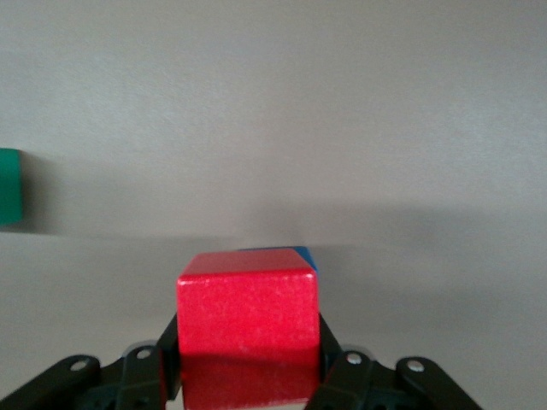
Prompt: Please give distance of the point at (158,121) from the point at (167,375). [mm] Reply in plain English.
Response: Roughly 157 millimetres in a straight line.

Prompt: Looking at this photo, what's the depth of the point at (340,160) (mm)? Reply in plain English.
Response: I'd say 221 millimetres.

Prompt: At which pixel can you see a red block, and how far away, in mm?
Response: (247,329), 119 millimetres

